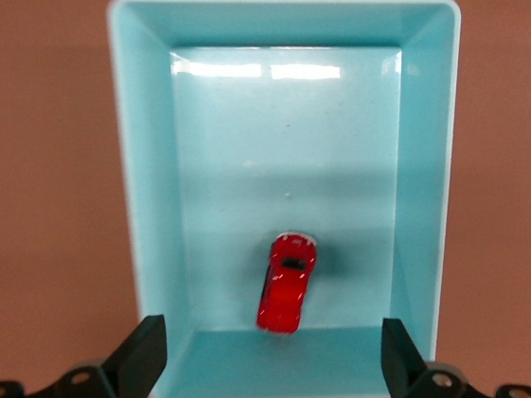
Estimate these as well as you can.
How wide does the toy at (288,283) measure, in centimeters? Just about 4.1 cm.
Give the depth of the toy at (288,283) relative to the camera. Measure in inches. The toy at (288,283) sits about 13.4 in away.
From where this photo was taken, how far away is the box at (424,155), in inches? Estimated at 12.3 in.
